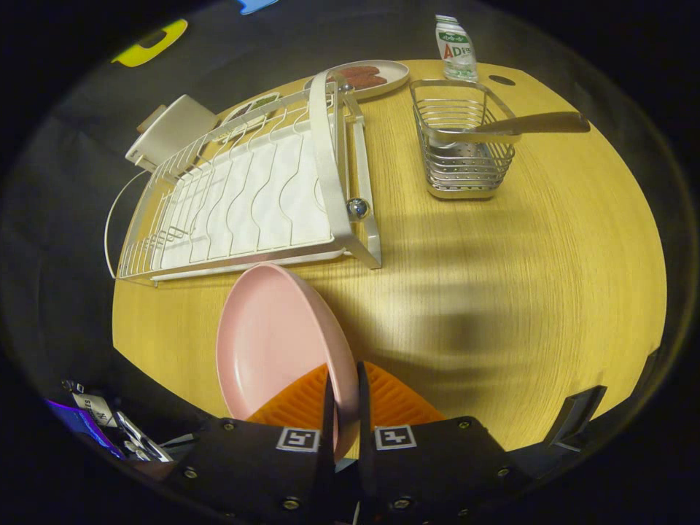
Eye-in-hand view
Operator: What is the distance between the camera and pixel (218, 389)?
Robot: 8.6 inches.
Operator: Is a rack visible? Yes or no?
Robot: Yes.
Operator: Seen from the camera, which is farther off, pixel (207, 357) or pixel (202, 193)?
Robot: Pixel (202, 193).
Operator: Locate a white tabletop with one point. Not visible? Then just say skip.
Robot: skip
